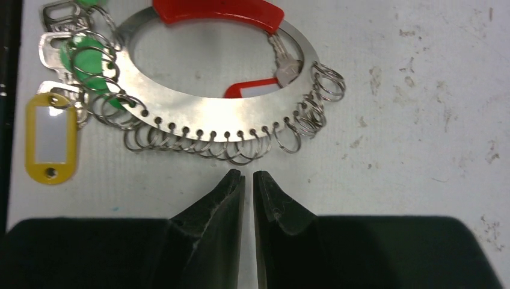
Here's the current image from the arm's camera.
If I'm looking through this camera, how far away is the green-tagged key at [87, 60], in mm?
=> Estimated at 146 mm.
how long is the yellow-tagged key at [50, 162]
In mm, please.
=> Best guess, 50 mm.
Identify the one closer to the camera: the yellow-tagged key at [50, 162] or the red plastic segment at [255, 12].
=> Pretty sure it's the yellow-tagged key.
